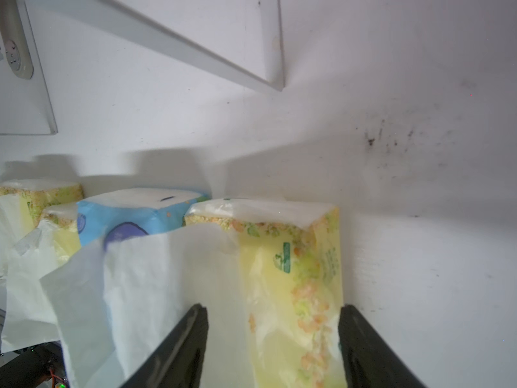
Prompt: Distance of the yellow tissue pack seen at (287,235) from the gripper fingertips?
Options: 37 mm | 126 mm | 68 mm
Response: 37 mm

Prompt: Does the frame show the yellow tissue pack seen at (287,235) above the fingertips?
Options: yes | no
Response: yes

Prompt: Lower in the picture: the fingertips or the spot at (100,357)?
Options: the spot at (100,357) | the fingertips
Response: the spot at (100,357)

